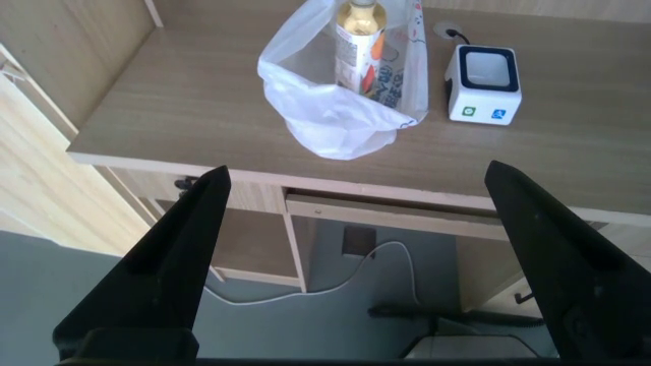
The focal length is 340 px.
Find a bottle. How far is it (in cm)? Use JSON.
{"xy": [362, 14], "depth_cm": 43.8}
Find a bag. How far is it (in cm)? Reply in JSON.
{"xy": [344, 125], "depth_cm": 42.1}
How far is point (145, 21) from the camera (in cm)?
65.1
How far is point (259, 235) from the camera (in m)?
1.063
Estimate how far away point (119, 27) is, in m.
0.592
